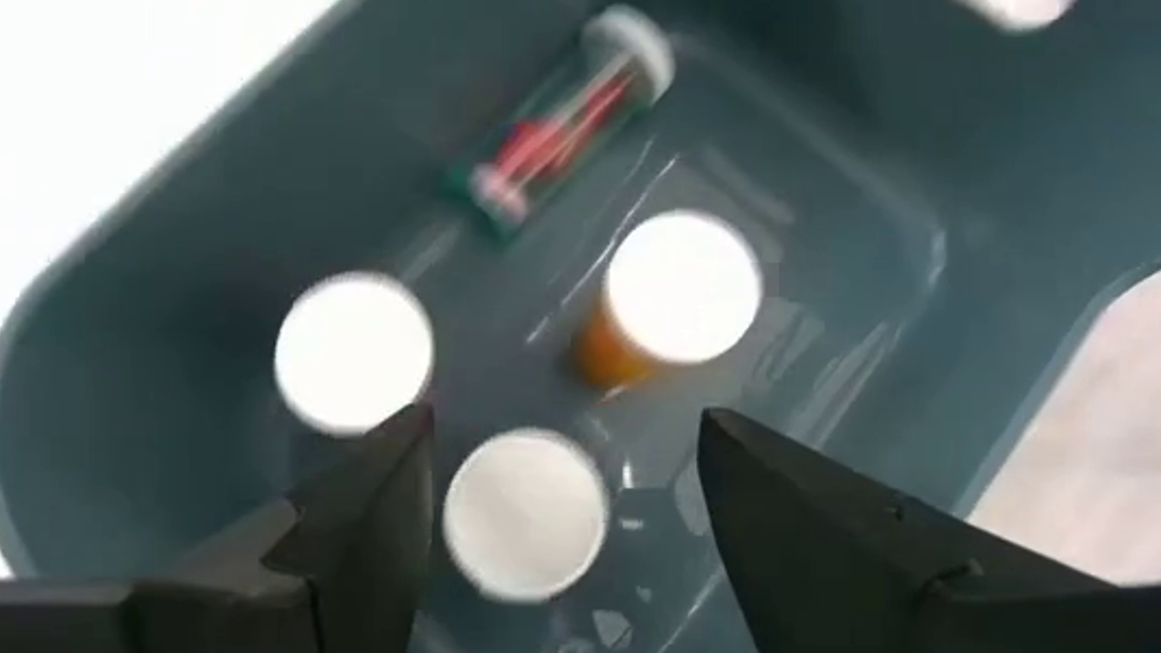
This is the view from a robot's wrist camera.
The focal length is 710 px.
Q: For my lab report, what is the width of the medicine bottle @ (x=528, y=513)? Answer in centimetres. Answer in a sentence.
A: A gripper closing on the medicine bottle @ (x=528, y=513) needs an opening of about 2.7 cm.
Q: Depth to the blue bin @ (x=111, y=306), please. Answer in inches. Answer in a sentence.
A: The distance from the camera to the blue bin @ (x=111, y=306) is 4.4 in.
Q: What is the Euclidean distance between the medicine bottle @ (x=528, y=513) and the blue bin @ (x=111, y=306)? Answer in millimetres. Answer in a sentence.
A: distance from the medicine bottle @ (x=528, y=513) to the blue bin @ (x=111, y=306) is roughly 74 mm
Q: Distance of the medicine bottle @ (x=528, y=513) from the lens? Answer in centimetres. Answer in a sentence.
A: Seen from the camera, the medicine bottle @ (x=528, y=513) lies at a depth of 11.2 cm.
